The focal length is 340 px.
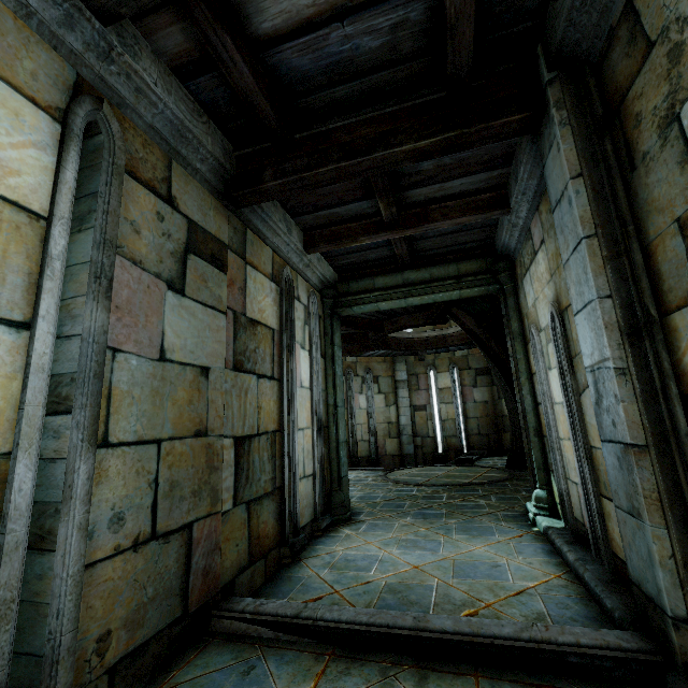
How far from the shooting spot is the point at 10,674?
1.72 meters

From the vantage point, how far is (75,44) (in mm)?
2170

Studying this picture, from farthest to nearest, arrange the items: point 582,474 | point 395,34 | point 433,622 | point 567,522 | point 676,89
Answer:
point 567,522 → point 582,474 → point 395,34 → point 433,622 → point 676,89

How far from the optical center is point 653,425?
6.60 ft

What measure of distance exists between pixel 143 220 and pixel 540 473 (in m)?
5.63

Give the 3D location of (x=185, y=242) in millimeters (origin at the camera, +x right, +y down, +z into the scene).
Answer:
(-1377, -882, 2986)

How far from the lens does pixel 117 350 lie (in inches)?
88.4

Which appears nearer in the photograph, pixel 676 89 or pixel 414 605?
pixel 676 89

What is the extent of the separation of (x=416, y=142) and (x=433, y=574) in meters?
4.12

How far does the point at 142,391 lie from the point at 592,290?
124 inches

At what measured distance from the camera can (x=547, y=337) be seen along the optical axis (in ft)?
13.6

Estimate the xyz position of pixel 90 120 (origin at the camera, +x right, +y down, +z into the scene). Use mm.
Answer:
(-1695, -1493, 2303)

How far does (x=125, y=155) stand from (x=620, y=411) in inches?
146

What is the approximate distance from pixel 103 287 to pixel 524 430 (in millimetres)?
5606

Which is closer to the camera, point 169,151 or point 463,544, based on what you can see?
point 169,151

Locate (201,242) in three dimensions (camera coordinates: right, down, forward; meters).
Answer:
(-1.32, -0.94, 3.20)

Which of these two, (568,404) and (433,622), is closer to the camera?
(433,622)

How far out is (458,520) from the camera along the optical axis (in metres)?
5.20

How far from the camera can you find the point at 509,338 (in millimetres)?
5656

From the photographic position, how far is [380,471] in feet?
35.1

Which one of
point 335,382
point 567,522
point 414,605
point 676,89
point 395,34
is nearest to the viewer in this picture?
point 676,89

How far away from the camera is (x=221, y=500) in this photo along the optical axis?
3049mm

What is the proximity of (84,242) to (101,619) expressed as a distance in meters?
2.25
